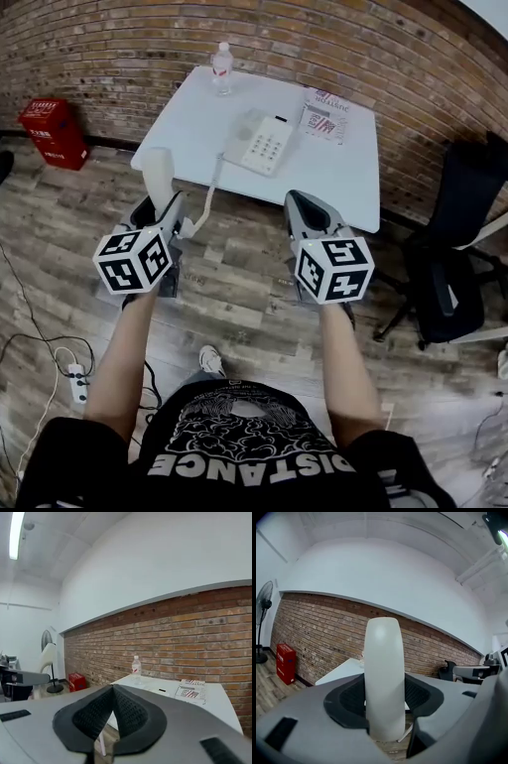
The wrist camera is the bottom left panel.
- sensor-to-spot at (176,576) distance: 60 cm.
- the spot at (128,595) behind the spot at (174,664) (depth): 12 cm.
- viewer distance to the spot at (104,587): 107 cm.
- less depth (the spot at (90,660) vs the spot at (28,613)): The spot at (90,660).
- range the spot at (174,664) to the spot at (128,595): 74 cm.
